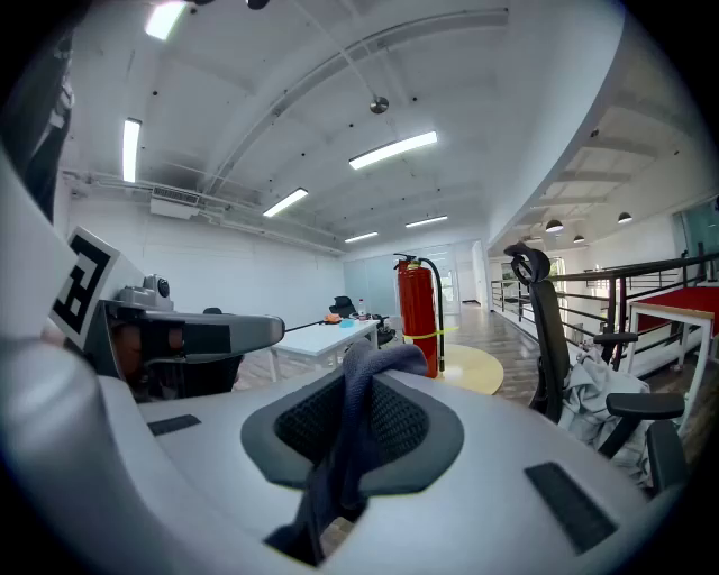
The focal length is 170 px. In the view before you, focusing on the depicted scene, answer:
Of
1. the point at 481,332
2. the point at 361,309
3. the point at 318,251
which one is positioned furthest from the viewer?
the point at 318,251

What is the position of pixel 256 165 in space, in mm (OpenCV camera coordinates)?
(-1991, -2426, 2701)

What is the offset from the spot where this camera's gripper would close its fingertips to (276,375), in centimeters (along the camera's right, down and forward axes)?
(-61.6, 65.7, 107.4)

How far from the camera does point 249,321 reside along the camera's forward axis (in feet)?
0.370

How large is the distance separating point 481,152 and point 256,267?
6003 millimetres

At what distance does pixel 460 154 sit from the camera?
2716 mm

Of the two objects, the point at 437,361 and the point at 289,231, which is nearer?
the point at 437,361

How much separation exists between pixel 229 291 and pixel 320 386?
4607mm

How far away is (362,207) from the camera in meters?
5.115

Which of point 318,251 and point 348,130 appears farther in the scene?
point 318,251

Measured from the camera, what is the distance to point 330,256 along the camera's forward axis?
21.516ft

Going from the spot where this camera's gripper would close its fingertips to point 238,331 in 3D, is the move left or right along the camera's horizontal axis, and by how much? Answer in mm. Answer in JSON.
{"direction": "left", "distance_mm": 76}

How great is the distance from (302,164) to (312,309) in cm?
424.3

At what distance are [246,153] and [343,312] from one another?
3.143 metres

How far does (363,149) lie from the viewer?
9.174 feet

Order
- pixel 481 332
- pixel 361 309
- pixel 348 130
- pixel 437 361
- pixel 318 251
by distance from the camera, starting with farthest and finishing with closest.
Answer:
1. pixel 318 251
2. pixel 481 332
3. pixel 348 130
4. pixel 361 309
5. pixel 437 361

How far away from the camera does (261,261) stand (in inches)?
169.34

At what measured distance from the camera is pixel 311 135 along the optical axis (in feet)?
7.606

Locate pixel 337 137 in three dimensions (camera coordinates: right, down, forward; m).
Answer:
(-0.324, -2.658, 2.452)

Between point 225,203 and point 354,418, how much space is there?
14.683ft

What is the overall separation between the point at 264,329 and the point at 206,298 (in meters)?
4.423

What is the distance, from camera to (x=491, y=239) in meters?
4.025

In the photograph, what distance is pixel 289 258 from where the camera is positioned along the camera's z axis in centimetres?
505.8

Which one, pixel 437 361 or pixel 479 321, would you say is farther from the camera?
pixel 479 321

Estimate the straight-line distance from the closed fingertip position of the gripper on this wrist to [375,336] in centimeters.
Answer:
156.3

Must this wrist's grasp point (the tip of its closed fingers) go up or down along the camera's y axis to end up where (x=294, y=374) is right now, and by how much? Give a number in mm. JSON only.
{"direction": "down", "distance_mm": 1240}

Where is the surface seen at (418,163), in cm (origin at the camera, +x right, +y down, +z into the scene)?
(141.1, -276.5, 320.3)
